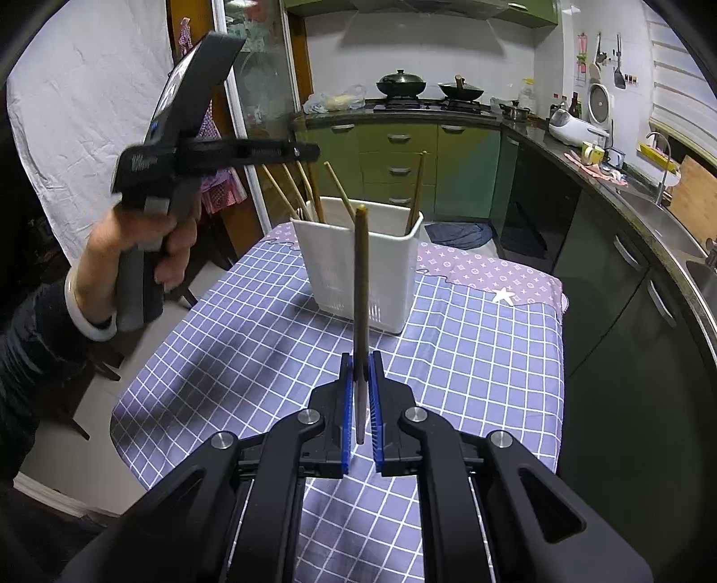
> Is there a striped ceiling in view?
No
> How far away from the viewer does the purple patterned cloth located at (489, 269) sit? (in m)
0.44 m, roughly.
